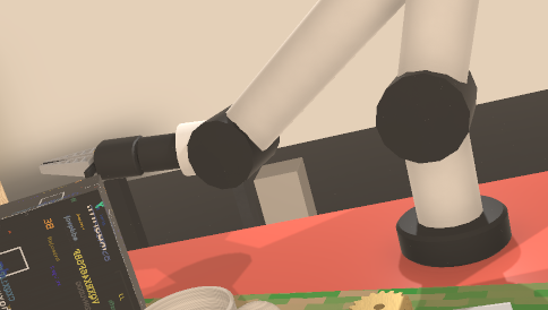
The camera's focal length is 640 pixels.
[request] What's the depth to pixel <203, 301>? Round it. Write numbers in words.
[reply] fifty-two centimetres
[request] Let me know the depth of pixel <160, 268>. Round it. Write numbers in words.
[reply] eighty-six centimetres
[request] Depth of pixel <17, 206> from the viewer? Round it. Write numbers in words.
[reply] fifty-five centimetres
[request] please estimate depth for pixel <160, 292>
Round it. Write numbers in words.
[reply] seventy-eight centimetres
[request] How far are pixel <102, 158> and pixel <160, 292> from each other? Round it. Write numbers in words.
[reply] nineteen centimetres
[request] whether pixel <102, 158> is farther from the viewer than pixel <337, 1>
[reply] yes
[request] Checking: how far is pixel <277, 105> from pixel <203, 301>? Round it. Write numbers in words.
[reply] twenty-nine centimetres
